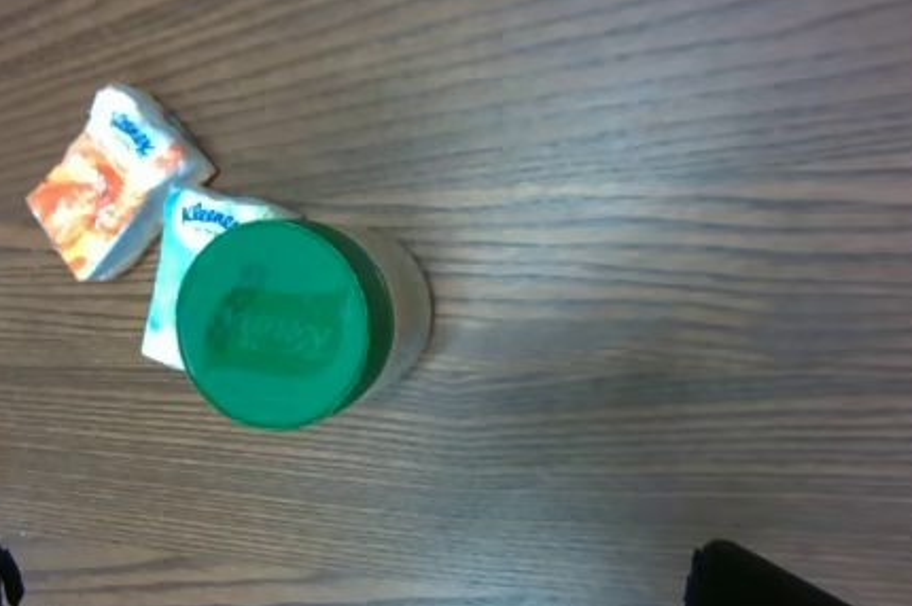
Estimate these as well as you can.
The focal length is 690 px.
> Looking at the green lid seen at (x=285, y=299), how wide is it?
6.9 cm
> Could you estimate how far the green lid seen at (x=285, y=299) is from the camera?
20.8 cm
